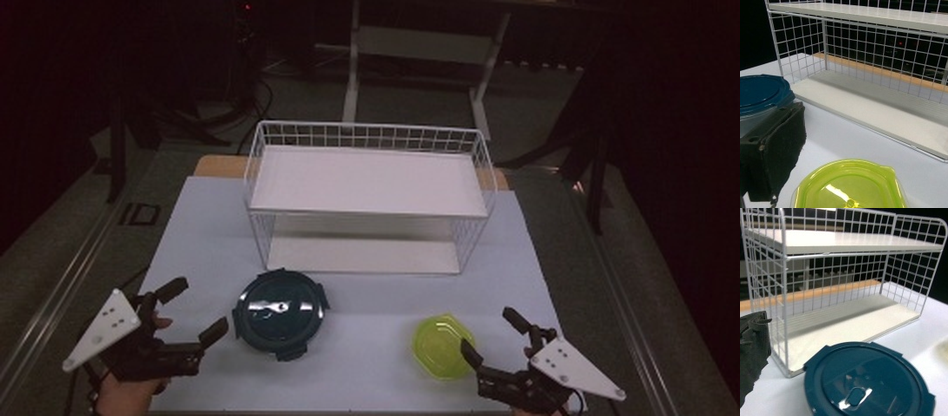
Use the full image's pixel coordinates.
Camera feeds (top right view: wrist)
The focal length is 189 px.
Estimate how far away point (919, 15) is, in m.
0.31
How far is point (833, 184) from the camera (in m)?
0.19
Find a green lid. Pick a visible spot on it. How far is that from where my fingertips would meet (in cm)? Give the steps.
Where the fingertips would meet: pixel (878, 114), depth ≈ 11.2 cm
Green lid: pixel (848, 184), depth ≈ 19.5 cm
Forward = object depth - fingertip depth = 19.5 - 11.2 = 8.3 cm
Right of the fingertips ≈ -2.4 cm
Down from the fingertips ≈ 7.7 cm
Straight-line distance = sqrt(forward^2 + right^2 + down^2) = sqrt(8.3^2 + (-2.4)^2 + 7.7^2) = 11.6 cm
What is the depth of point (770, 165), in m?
0.07
